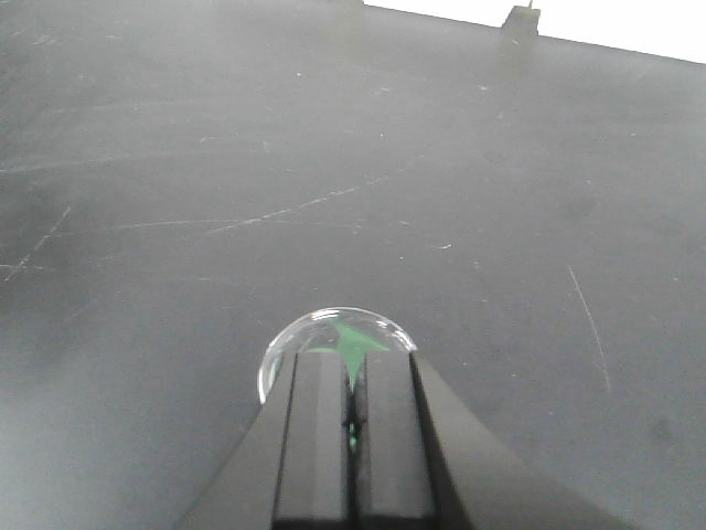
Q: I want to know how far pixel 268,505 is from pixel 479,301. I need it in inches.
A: Roughly 7.8in
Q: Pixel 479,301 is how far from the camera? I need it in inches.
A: Roughly 10.1in
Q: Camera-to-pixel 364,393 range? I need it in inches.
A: Roughly 4.0in
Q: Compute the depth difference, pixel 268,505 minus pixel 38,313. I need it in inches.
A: Roughly -7.3in
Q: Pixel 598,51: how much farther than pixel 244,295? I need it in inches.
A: Roughly 6.6in
